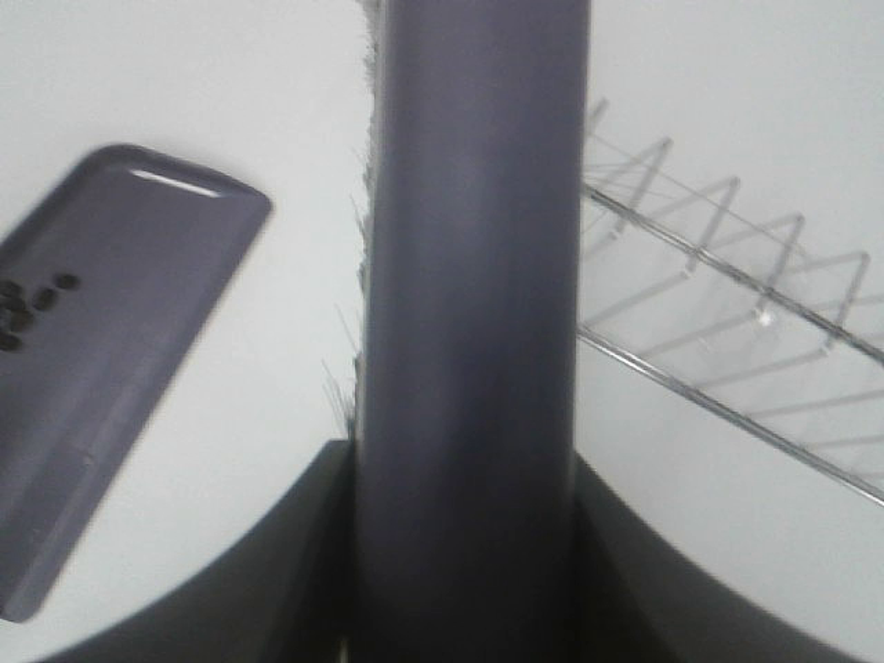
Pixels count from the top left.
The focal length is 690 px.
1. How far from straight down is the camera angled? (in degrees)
16
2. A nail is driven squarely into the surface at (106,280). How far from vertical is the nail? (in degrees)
6
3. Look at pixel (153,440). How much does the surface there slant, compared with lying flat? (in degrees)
0
